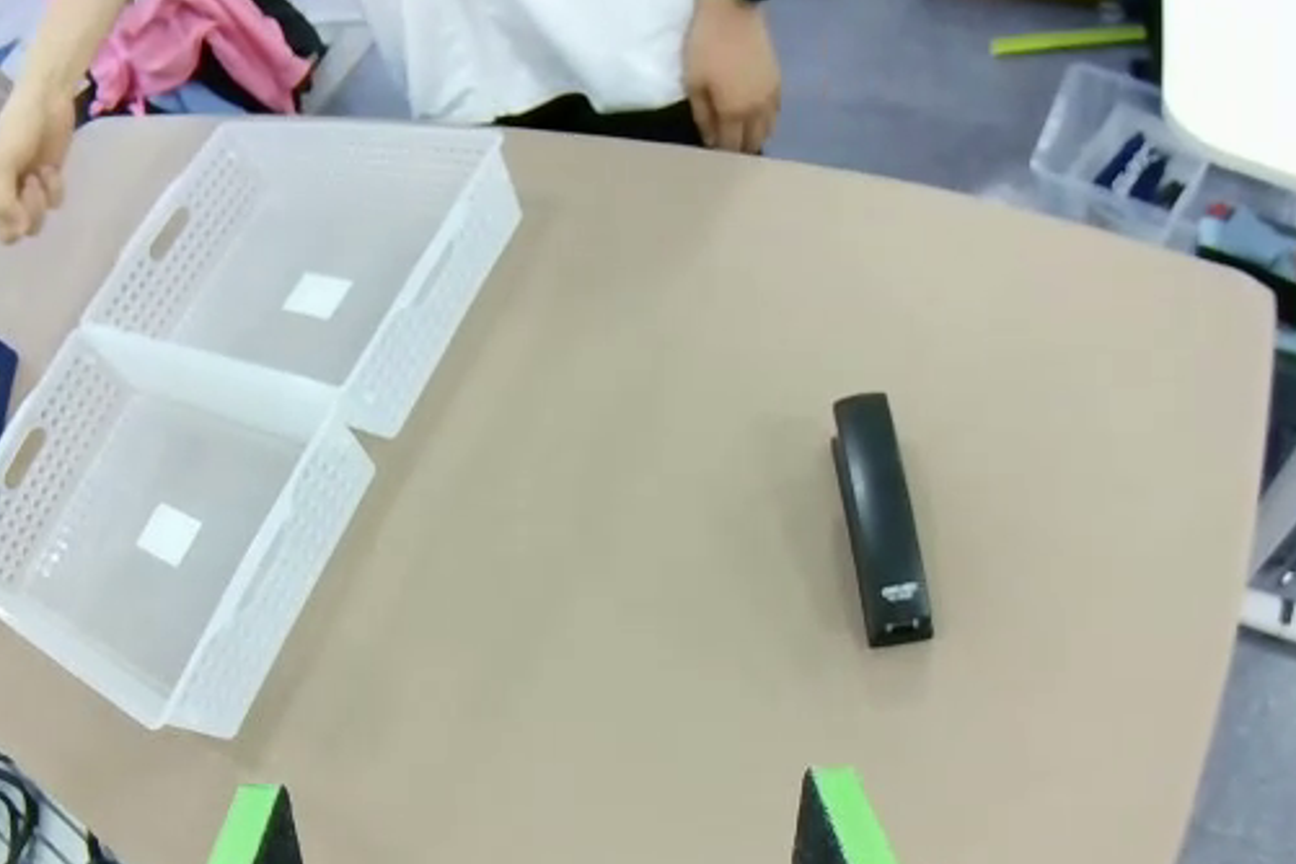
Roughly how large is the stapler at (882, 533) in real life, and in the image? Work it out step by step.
Physical span ≈ 12.2 cm
Edges: (856, 394), (903, 643)
Span in the image = √((903 - 856)² + (643 - 394)²) = 253 px
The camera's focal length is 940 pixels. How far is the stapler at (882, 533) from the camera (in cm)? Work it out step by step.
Distance = focal length · physical span / span in the image = 940 · 12.2 / 253 = 45.3 cm
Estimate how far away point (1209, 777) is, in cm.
108.3
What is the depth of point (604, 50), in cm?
69.8
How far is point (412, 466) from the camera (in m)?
0.580
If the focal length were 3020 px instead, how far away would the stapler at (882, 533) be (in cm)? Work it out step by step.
Distance = focal length · physical span / span in the image = 3020 · 12.2 / 253 = 145.6 cm
